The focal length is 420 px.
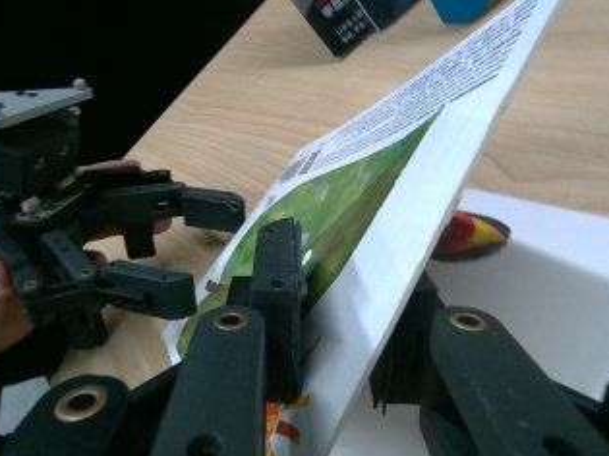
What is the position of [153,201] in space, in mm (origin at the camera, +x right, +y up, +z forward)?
(-90, 16, 246)

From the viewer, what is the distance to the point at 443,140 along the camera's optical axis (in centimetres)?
9.3

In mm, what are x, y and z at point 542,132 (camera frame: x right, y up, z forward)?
(99, 40, 178)

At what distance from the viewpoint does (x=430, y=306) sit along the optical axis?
3.30 inches

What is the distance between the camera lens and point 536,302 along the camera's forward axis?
14.0 centimetres

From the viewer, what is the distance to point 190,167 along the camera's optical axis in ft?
1.237

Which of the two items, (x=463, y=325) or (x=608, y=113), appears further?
(x=608, y=113)

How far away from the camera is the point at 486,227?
0.546ft

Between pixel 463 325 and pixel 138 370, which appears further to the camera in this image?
pixel 138 370

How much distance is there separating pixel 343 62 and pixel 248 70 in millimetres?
149

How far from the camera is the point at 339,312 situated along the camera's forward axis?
0.290ft

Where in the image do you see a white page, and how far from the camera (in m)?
(577, 277), 0.138 m

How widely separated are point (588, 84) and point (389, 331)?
16.7 cm

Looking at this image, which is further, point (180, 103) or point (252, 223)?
point (180, 103)

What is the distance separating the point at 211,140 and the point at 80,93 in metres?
0.167

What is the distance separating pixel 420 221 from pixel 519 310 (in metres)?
0.082

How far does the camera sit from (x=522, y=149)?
0.586 ft

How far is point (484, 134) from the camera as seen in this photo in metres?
0.081
